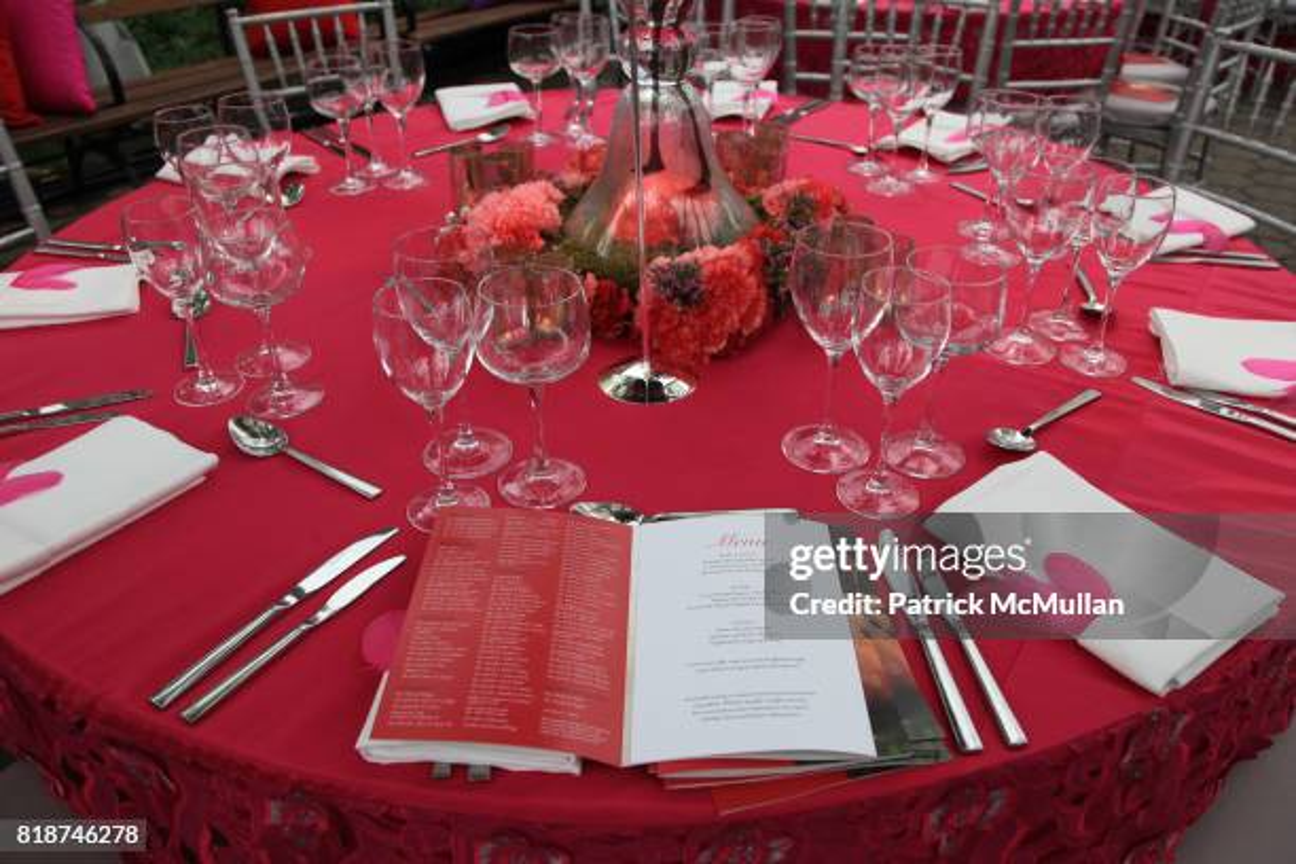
Of the menu booklet at 606,649 and the wine glass at 831,327, the camera is farther from the wine glass.
The physical length of the wine glass at 831,327 comes to roughly 179 millimetres.
The maximum extent of the menu booklet at 606,649 is roughly 261 millimetres.
Measured in 3D, the distance from the dinner knife at 272,615 to the folded napkin at 1119,568 is 518 millimetres.
Measured across, the open menu page at 729,653 comes to 157 millimetres.
The range from the camera to the silver spoon at 278,443 is 976 millimetres.
